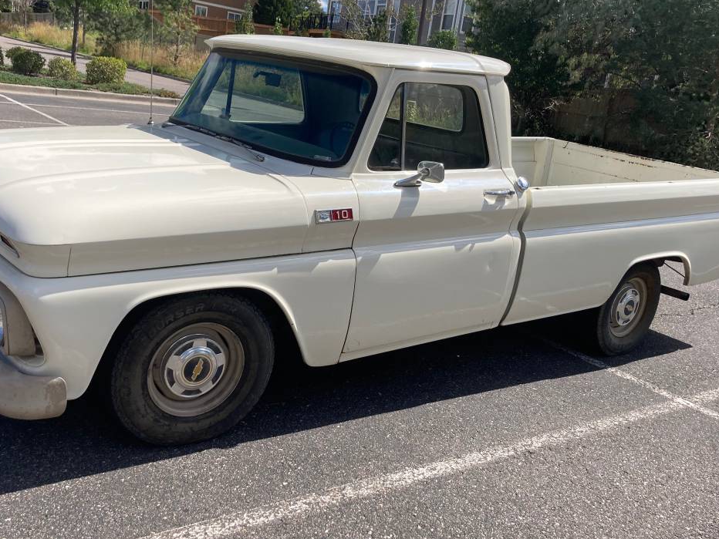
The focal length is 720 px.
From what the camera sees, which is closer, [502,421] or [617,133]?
[502,421]

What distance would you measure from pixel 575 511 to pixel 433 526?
75 cm

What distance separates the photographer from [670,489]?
3711 mm

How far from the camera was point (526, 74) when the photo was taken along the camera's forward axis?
1792 cm

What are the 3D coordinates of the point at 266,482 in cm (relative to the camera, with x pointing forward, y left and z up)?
(323, 42, -96)

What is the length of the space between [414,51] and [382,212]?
1.08 m

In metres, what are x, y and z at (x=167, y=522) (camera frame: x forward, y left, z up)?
(2.87, 0.78, -1.02)

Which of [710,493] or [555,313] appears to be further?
[555,313]

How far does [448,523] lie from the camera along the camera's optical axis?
124 inches

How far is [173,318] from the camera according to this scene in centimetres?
308

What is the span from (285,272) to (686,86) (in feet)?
46.6

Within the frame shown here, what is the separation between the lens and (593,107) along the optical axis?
17.9 meters

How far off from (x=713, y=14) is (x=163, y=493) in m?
14.5

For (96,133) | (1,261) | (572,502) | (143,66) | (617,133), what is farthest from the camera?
(143,66)

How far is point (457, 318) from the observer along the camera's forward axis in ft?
13.5

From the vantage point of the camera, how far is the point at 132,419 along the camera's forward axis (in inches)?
125

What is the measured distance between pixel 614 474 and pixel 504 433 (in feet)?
1.96

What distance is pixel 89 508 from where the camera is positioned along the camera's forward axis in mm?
2872

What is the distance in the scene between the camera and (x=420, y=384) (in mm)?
4484

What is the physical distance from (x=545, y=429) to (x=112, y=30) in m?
30.2

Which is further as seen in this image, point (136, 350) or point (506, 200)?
point (506, 200)

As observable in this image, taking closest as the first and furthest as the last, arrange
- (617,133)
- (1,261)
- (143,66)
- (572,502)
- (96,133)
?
(1,261), (572,502), (96,133), (617,133), (143,66)

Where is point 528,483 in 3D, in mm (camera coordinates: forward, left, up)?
(3573, -837, -1057)
